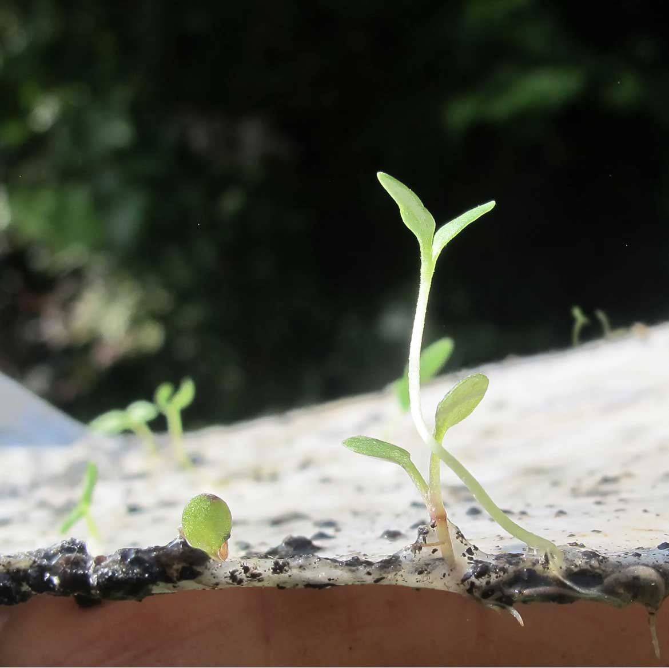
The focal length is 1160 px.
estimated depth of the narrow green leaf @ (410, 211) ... 7 centimeters
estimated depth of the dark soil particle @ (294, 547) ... 7 centimeters
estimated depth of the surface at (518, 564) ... 6 centimeters
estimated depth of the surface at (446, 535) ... 6 centimeters
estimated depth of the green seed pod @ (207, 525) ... 6 centimeters
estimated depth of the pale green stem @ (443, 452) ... 6 centimeters
